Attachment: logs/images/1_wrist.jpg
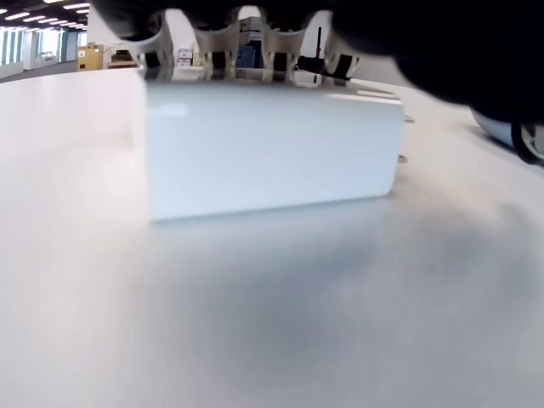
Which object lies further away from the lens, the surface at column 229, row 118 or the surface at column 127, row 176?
The surface at column 127, row 176.
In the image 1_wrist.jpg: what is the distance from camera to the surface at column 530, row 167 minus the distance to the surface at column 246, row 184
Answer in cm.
9.7 cm.
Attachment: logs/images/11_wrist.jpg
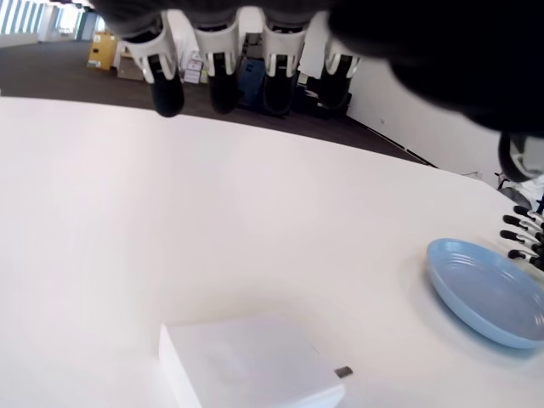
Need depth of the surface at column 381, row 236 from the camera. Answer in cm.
35.1 cm.
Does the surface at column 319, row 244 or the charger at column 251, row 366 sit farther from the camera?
The surface at column 319, row 244.
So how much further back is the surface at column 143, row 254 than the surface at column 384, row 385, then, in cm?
5.0 cm.
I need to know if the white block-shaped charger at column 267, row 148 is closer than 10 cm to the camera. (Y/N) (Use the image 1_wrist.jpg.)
Y.
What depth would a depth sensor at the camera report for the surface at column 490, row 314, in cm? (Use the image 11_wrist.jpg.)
25.7 cm.
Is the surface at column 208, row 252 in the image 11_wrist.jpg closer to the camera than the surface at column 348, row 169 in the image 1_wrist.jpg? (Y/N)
N.
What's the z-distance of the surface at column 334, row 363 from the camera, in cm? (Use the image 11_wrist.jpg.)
17.9 cm.
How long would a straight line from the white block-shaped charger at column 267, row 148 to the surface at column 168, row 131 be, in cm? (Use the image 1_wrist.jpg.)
2.0 cm.
